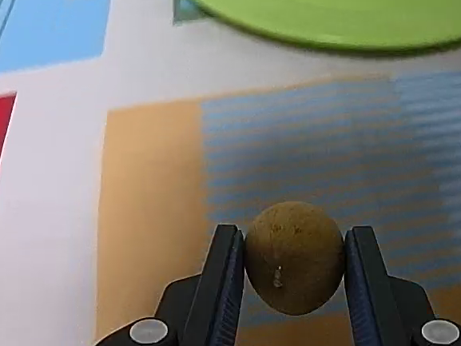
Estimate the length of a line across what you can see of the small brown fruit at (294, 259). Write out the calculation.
Actual size ≈ 2.8 cm
Edges: (294, 201), (294, 316)
Size in pixels = 316 − 201 = 115 px
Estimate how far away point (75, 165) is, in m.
0.183
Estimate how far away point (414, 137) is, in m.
0.195
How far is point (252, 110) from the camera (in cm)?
20.4
